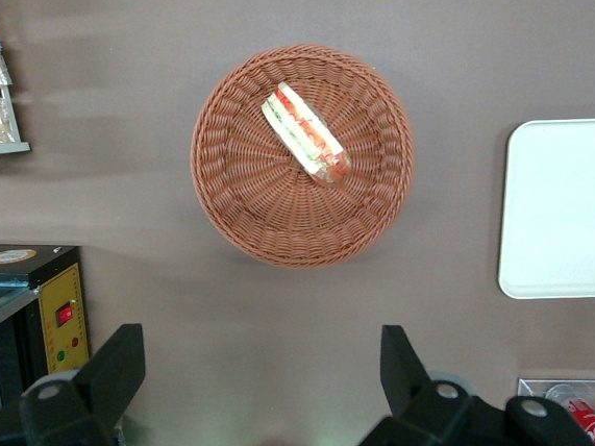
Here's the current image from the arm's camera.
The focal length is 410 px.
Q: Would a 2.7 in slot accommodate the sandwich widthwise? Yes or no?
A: yes
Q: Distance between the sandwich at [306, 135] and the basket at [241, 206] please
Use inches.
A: 6.6 in
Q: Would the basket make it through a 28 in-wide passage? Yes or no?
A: yes
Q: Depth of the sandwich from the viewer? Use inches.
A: 18.6 in
